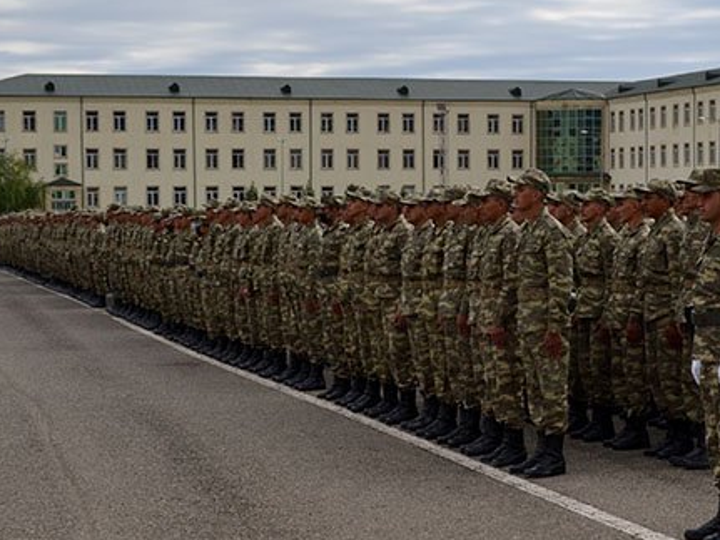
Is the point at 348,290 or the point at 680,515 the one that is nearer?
the point at 680,515

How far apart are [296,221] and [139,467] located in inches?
269

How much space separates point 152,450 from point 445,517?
3.71 m

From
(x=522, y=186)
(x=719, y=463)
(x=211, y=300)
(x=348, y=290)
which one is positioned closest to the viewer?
(x=719, y=463)

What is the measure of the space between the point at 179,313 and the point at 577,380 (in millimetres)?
12776

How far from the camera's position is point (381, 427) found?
1412cm

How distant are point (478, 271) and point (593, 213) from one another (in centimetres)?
211

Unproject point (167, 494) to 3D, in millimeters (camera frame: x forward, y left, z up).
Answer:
(10712, 1245, -1457)

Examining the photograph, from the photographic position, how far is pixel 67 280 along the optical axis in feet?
139

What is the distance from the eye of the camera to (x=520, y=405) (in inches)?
464

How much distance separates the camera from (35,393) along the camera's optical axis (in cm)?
1696

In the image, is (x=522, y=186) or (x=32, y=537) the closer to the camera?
(x=32, y=537)

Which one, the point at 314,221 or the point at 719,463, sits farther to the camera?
the point at 314,221

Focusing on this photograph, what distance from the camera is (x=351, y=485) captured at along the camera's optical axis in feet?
35.9

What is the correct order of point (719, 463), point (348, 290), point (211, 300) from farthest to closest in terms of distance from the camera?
point (211, 300) → point (348, 290) → point (719, 463)

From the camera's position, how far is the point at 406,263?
45.7 feet

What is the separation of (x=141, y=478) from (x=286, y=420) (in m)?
3.44

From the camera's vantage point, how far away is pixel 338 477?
1133 cm

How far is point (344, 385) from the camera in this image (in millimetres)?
16184

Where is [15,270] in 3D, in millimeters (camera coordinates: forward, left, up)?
(57169, 11741, -25)

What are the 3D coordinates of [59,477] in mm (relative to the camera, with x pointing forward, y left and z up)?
(11500, 2080, -1441)

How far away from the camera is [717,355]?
967 centimetres

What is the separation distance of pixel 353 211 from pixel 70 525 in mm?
6908
